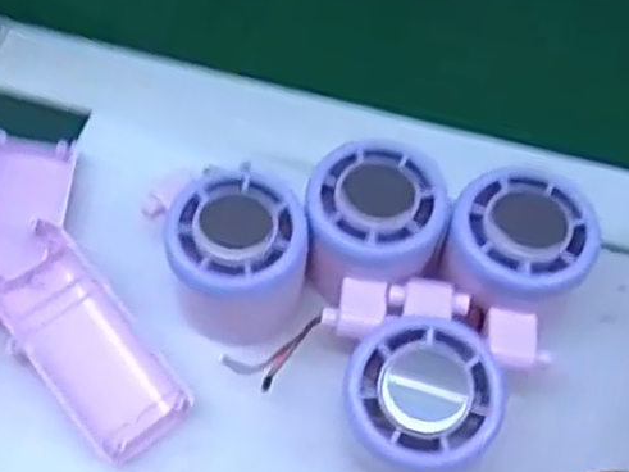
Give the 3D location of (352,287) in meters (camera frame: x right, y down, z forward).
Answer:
(0.015, 0.021, 0.365)

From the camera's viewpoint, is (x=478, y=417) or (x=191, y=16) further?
(x=191, y=16)

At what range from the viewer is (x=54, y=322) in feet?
1.211

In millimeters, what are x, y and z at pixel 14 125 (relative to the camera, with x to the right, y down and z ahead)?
(-145, -54, 432)

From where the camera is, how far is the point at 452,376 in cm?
32.3

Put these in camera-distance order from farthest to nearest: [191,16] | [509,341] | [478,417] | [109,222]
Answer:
[191,16] → [109,222] → [509,341] → [478,417]

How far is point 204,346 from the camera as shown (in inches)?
14.97

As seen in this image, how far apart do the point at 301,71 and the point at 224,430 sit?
615mm

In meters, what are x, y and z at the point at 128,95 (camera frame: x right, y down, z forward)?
(-0.095, -0.072, 0.462)

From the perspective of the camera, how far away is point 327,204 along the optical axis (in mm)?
361

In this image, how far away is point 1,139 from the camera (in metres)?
0.409

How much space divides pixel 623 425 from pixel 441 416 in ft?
0.317

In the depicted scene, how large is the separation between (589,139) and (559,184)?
21.93 inches

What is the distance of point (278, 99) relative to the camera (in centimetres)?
50.7

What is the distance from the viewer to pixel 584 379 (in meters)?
0.386

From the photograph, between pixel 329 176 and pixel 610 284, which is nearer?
pixel 329 176

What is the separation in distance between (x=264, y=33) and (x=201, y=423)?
2.018 ft

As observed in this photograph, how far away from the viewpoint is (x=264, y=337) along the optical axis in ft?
1.266

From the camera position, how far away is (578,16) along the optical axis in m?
0.888

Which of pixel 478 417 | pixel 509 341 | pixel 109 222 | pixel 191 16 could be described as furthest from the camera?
pixel 191 16

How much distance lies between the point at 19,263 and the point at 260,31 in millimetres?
585

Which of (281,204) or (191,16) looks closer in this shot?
(281,204)

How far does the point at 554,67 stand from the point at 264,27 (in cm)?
28.4
